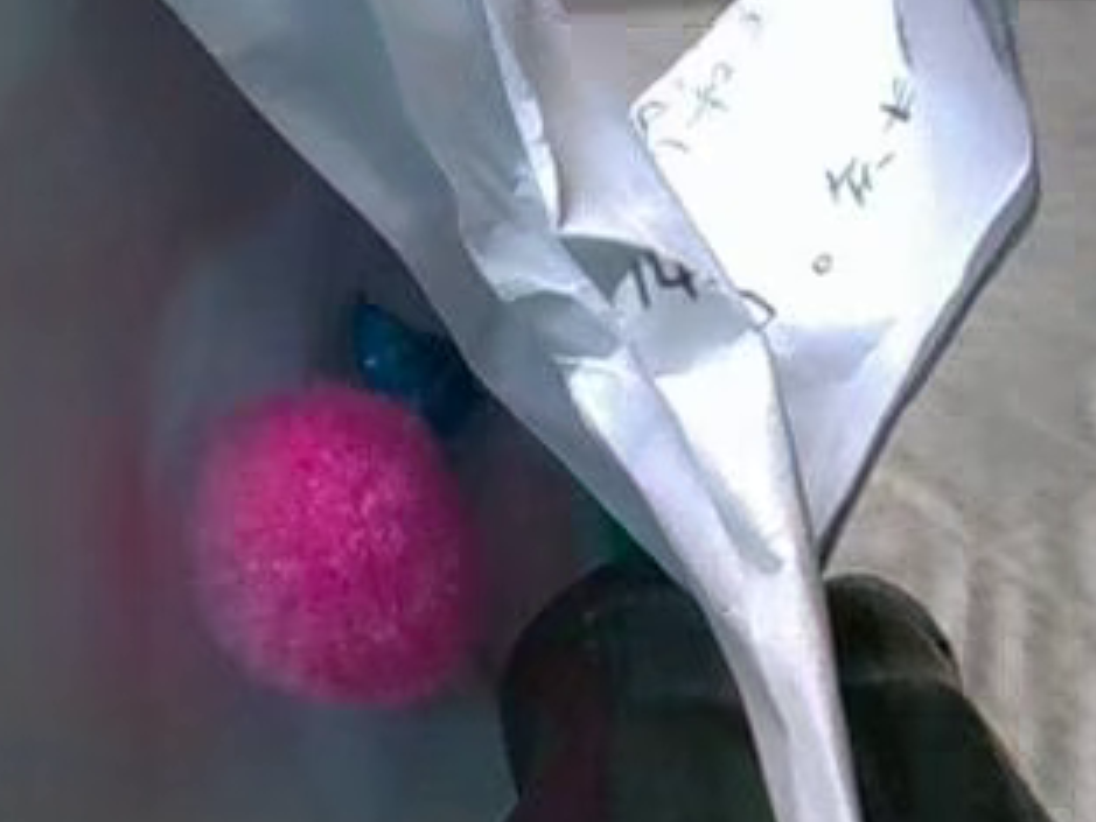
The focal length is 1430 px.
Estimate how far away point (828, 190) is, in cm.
11.3
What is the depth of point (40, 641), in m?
0.096
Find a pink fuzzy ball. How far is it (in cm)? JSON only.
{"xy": [330, 540], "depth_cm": 9.7}
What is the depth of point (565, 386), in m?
0.084
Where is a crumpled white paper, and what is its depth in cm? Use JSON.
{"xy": [555, 267], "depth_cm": 8.5}
